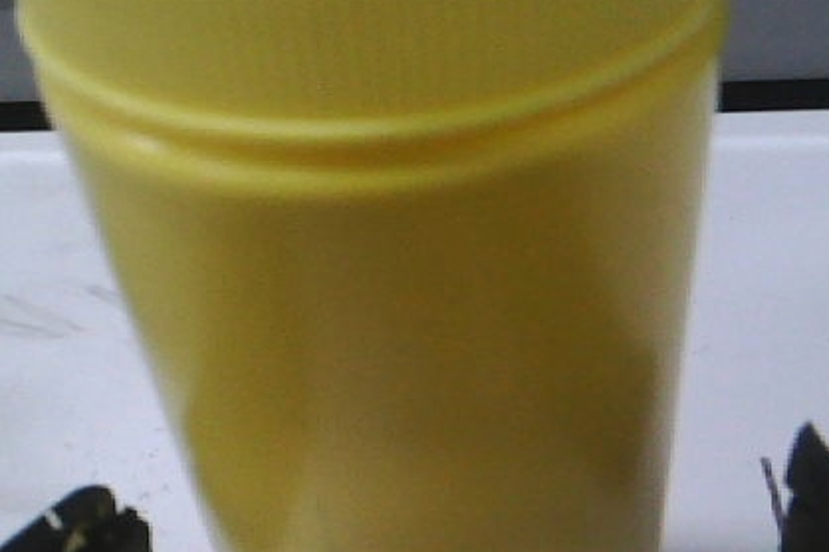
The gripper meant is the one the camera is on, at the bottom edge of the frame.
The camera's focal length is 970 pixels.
**In this wrist-cam shot, should you move up or down to point straight at the cup?**
up

